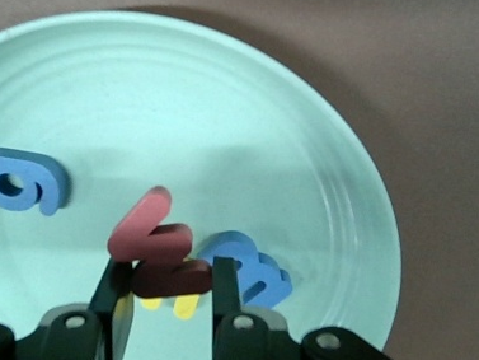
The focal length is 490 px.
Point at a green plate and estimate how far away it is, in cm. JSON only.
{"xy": [135, 96], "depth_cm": 18.5}
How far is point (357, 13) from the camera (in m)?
0.17
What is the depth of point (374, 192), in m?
0.17
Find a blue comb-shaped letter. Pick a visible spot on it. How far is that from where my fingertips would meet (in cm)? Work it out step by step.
Where the fingertips would meet: at (171, 300), depth ≈ 16.4 cm
Blue comb-shaped letter: at (252, 270), depth ≈ 19.7 cm
Forward = object depth - fingertip depth = 19.7 - 16.4 = 3.3 cm
Right of the fingertips ≈ 3.0 cm
Down from the fingertips ≈ 0.0 cm
Total distance = sqrt(forward^2 + right^2 + down^2) = sqrt(3.3^2 + 3.0^2 + 0.0^2) = 4.5 cm
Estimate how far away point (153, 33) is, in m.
0.16
